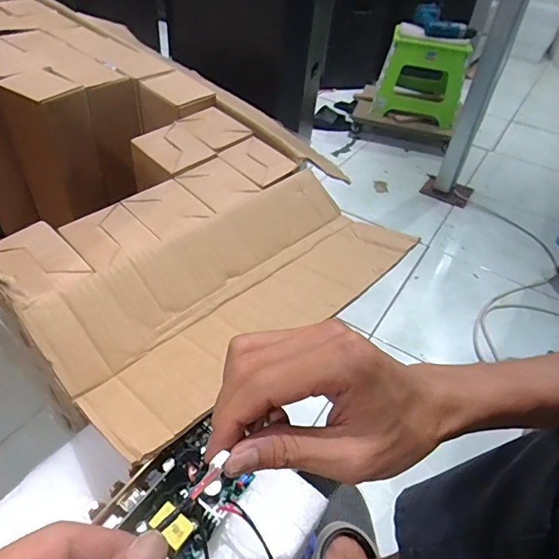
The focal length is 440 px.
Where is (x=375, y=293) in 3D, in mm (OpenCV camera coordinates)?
(213, 31, 967)

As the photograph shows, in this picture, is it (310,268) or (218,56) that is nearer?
(310,268)

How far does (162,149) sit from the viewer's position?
0.568 m

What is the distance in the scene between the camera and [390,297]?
38.72 inches

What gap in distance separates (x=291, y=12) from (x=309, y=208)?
0.638 meters

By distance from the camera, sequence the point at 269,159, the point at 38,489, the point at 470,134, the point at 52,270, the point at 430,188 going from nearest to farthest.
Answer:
the point at 38,489 → the point at 52,270 → the point at 269,159 → the point at 470,134 → the point at 430,188

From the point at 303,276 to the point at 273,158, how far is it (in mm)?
200

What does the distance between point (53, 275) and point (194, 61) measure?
32.01 inches

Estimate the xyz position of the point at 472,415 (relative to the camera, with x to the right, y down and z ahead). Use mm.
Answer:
(105, 74, 237)

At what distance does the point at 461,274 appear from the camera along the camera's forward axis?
1.115 m

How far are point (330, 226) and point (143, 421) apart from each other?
0.331 metres

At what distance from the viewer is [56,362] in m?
0.373

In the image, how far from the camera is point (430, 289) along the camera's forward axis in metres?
1.045

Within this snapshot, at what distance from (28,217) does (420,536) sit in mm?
684

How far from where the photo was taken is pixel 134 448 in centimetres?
31.7

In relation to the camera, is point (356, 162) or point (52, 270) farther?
point (356, 162)

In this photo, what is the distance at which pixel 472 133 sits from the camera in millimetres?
1216

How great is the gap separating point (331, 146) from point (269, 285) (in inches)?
46.49

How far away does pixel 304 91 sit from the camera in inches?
42.63

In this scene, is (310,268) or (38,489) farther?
(310,268)

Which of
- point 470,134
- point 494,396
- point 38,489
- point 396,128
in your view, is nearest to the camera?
point 494,396

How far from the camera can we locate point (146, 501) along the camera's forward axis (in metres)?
0.322

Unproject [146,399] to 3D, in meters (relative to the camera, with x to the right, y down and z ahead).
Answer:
(-0.110, 0.099, 0.359)
